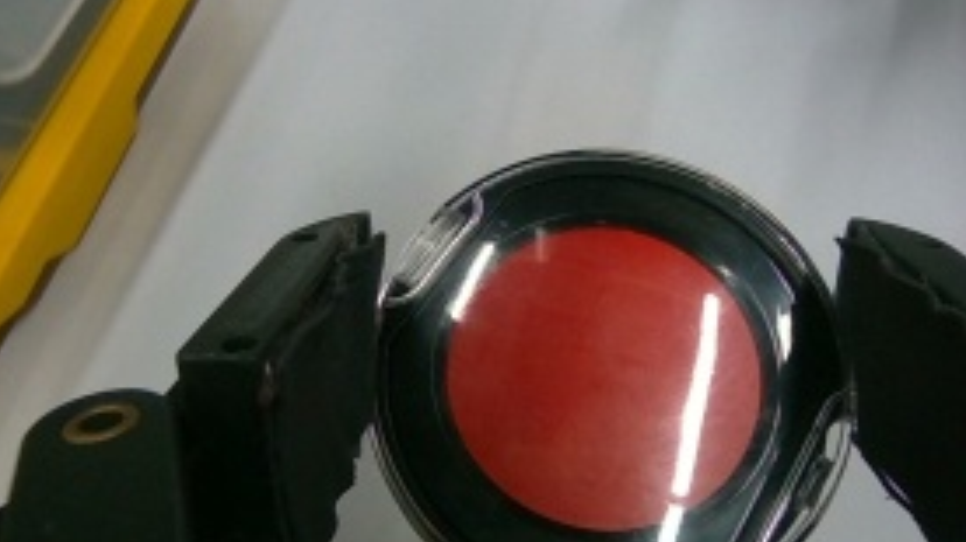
Width-wise, the red disc comes in at 35 millimetres.
Measured from the camera, the red disc is 85 millimetres away.
